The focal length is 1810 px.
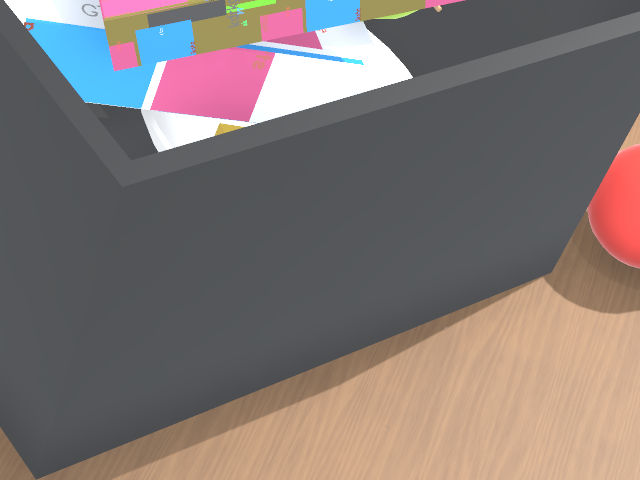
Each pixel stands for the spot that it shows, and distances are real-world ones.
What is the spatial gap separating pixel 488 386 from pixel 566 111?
0.139 m

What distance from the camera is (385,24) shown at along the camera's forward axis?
93.7 centimetres

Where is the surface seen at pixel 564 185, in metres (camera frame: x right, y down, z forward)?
(0.113, -0.025, 0.837)

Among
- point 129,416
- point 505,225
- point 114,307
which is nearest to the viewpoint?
point 114,307

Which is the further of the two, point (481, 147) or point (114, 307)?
point (481, 147)

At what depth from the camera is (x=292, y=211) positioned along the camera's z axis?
699 millimetres

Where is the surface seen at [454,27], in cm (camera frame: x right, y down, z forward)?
(6.7, -10.5, 89.6)

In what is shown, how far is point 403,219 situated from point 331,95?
7.3cm

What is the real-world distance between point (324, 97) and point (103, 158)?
196mm

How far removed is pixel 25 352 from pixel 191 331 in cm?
6.6

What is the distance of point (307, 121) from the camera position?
0.665 metres

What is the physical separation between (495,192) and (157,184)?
217 millimetres

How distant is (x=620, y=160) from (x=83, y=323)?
342 mm

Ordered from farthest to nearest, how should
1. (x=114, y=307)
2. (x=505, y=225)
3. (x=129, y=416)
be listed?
(x=505, y=225) > (x=129, y=416) > (x=114, y=307)

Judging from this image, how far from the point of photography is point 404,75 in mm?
872

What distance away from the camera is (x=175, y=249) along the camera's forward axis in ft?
2.184

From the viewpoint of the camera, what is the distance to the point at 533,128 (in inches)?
30.47

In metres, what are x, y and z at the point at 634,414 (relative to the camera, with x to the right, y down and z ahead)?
(0.148, 0.082, 0.853)

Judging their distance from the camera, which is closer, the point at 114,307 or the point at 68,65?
the point at 114,307

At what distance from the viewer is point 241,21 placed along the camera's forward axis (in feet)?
2.417

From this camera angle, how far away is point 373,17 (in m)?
0.755

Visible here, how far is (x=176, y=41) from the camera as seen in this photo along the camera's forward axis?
0.738m

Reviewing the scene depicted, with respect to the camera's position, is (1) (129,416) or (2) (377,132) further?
(1) (129,416)
